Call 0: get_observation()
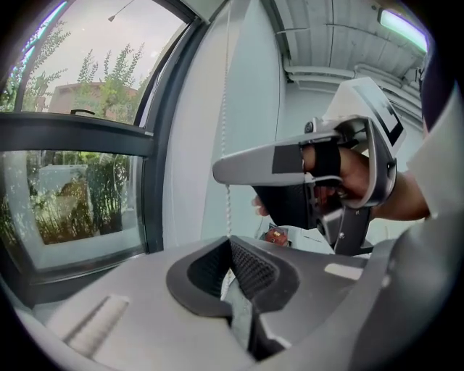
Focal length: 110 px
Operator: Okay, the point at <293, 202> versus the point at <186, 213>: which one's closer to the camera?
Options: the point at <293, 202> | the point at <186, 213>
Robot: the point at <293, 202>
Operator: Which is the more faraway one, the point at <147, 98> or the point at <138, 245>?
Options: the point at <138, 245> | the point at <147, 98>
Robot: the point at <138, 245>
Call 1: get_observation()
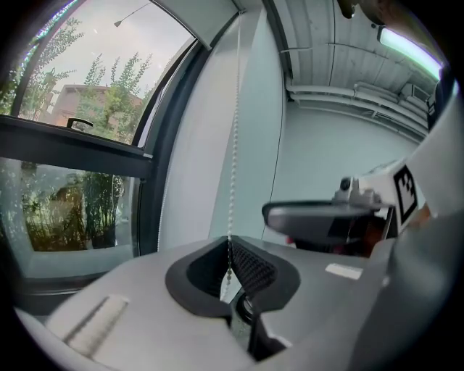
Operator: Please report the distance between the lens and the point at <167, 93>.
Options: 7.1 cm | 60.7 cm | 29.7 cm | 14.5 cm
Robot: 29.7 cm
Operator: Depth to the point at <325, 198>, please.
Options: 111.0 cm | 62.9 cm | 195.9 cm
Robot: 111.0 cm
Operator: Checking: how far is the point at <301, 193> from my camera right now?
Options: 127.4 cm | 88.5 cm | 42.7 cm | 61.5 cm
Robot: 127.4 cm
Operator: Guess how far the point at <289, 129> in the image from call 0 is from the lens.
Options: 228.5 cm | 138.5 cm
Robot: 138.5 cm
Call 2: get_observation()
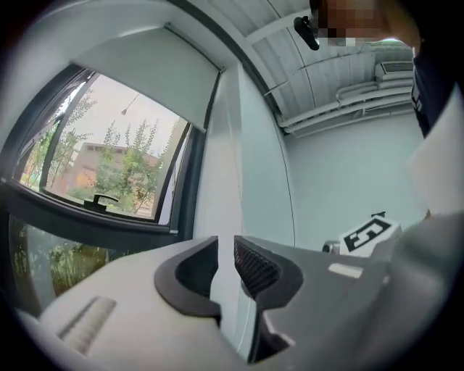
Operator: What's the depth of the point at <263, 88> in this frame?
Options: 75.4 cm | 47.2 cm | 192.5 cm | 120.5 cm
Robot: 120.5 cm
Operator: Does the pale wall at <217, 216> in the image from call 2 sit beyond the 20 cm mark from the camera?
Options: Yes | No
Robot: Yes
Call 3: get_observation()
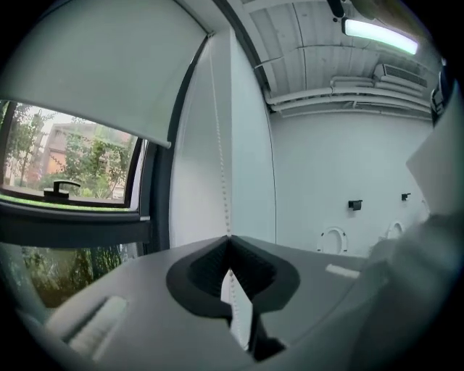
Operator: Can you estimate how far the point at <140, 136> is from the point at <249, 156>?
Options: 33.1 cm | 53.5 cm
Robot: 33.1 cm
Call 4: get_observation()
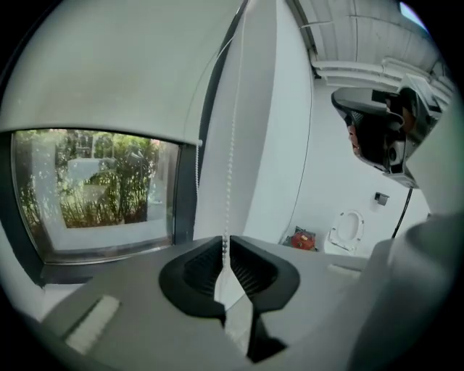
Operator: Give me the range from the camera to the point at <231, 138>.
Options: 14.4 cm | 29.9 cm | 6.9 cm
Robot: 29.9 cm
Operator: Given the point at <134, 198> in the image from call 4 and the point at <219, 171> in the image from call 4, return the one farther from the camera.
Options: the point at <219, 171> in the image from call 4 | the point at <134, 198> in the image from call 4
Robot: the point at <134, 198> in the image from call 4
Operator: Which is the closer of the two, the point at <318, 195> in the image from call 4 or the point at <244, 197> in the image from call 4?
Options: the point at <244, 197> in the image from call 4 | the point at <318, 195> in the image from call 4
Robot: the point at <244, 197> in the image from call 4
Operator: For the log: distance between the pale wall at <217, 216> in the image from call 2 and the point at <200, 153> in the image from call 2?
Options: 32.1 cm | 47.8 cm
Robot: 32.1 cm
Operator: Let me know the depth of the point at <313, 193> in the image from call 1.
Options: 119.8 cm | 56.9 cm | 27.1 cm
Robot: 119.8 cm
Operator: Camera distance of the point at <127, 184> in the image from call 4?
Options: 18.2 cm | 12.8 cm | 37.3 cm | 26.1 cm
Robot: 37.3 cm
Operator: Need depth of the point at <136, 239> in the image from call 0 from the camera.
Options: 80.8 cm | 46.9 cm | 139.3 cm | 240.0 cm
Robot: 46.9 cm
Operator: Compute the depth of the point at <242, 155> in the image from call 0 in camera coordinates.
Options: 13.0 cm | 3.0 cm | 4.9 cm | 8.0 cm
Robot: 8.0 cm
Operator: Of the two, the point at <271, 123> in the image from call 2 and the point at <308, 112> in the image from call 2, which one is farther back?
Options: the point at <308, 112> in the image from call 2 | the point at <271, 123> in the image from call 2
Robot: the point at <308, 112> in the image from call 2
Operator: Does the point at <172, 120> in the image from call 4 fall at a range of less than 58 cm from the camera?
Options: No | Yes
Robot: Yes
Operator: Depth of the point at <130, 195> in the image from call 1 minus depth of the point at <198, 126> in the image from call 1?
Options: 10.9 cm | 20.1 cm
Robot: 10.9 cm
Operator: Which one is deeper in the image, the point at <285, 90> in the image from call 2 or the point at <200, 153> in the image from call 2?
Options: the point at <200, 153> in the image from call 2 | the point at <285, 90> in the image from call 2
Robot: the point at <285, 90> in the image from call 2
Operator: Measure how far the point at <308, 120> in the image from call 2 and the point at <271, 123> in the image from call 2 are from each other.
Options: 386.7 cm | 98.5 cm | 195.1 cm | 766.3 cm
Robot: 98.5 cm
